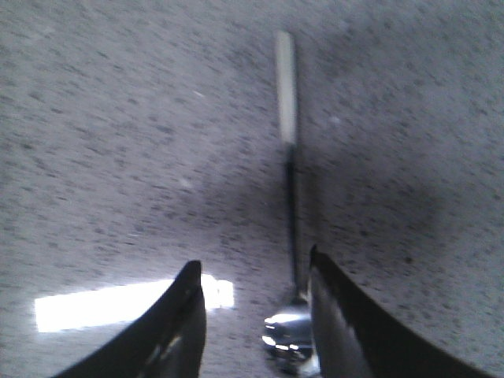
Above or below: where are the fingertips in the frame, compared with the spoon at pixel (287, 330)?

above

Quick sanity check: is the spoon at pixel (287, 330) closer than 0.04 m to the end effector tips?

nope

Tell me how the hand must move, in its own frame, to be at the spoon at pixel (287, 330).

right 0.017 m / down 0.074 m / forward 0.065 m

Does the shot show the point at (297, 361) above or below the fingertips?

below

